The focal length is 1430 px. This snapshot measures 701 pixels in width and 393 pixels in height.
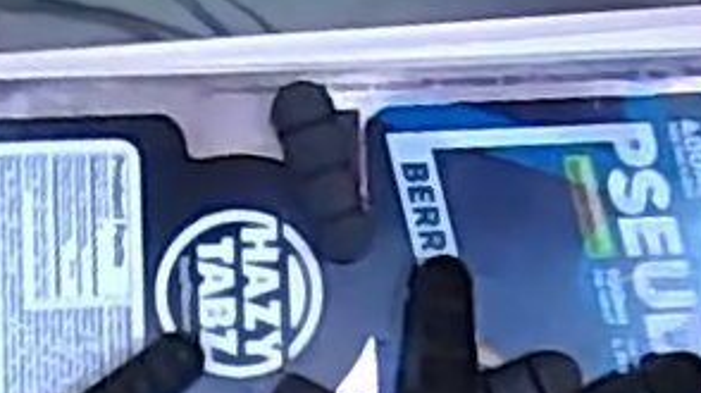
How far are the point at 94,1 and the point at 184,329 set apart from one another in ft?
0.657

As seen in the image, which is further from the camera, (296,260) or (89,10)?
(89,10)

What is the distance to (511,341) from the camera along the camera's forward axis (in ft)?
1.232

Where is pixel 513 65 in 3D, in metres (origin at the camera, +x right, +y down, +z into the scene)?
(0.044, -0.036, 0.388)

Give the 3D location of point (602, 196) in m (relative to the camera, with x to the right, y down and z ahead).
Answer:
(0.067, 0.000, 0.383)

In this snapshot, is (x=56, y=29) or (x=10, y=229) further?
(x=56, y=29)

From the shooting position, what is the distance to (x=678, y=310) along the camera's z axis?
0.379 metres

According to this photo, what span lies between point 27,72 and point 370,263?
4.12 inches

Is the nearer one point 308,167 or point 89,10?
point 308,167

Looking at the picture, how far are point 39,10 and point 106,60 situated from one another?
171mm

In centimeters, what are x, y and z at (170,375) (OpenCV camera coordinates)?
(-4.6, 4.6, 36.6)

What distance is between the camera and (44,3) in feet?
1.770

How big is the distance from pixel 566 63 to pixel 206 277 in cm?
11.2

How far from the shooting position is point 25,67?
38.0 cm

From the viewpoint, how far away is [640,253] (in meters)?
0.382

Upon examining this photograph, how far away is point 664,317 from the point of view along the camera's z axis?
379 mm

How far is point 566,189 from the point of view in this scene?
383 mm

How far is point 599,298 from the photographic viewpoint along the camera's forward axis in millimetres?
379

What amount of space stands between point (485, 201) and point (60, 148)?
113 millimetres

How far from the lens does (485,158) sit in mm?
385
